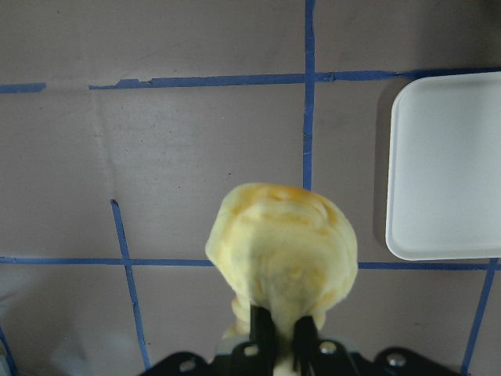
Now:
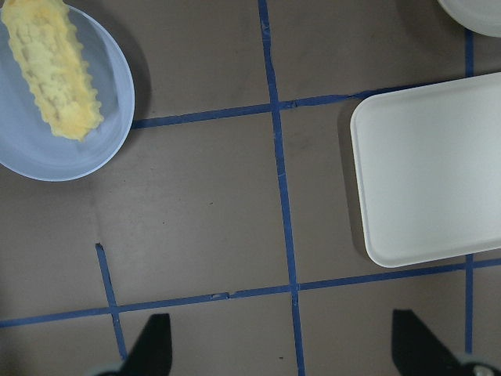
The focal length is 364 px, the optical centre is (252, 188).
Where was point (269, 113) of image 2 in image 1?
[303, 85]
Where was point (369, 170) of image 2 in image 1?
[405, 159]
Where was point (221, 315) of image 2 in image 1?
hidden
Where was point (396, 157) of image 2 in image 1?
[437, 149]
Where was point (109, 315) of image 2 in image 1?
[122, 266]
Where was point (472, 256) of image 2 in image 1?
[497, 259]
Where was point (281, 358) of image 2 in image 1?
hidden
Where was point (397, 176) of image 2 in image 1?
[434, 169]
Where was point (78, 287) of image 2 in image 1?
[93, 237]
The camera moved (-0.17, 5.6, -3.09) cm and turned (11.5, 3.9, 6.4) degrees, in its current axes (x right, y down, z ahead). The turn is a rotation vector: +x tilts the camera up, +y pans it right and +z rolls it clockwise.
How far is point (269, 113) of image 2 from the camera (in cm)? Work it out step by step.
Same point in image 1: (303, 85)
Lens distortion: small
Corrected for the turn = (303, 85) rotated by (-11.5, -3.9, -6.4) degrees = (269, 157)
Parallax in y = 157 - 113 = 44 px
Pixels from centre = 157 - 188 = -31 px
Depth = (focal length · move down - pixels from centre · move ahead) / parallax = (364 · 5.6 - (-31) · (-3.09)) / 44 = (2038.4 - 95.79) / 44 = 1942.61 / 44 = 44.2 cm
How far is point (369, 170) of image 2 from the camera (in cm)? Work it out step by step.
Same point in image 1: (405, 159)
Lens distortion: small
Corrected for the turn = (405, 159) rotated by (-11.5, -3.9, -6.4) degrees = (377, 217)
Parallax in y = 217 - 170 = 47 px
Pixels from centre = 217 - 188 = 29 px
Depth = (focal length · move down - pixels from centre · move ahead) / parallax = (364 · 5.6 - 29 · (-3.09)) / 47 = (2038.4 - (-89.61)) / 47 = 2128.01 / 47 = 45.3 cm
